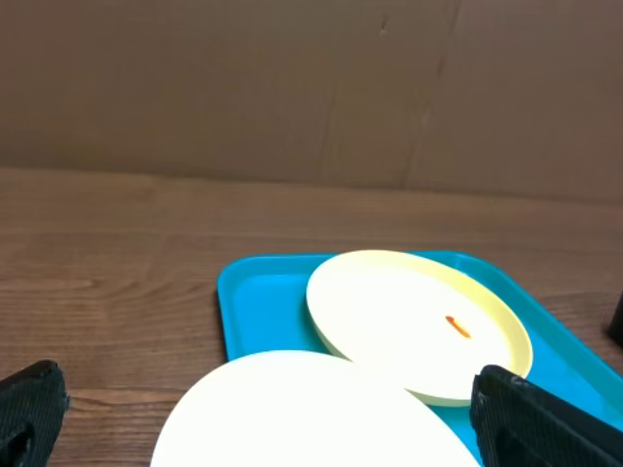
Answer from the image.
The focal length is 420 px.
hand-cam up/down offset from the gripper axis to the round white plate at column 288, row 409 (cm) = down: 14.5
fingers to the tray at column 265, row 318 forward along the gripper's axis (cm) = 22.0
TCP lateral offset to the round white plate at column 288, row 409 (cm) = right: 1.3
fingertip plane to the round white plate at column 288, row 409 (cm) = 12.0
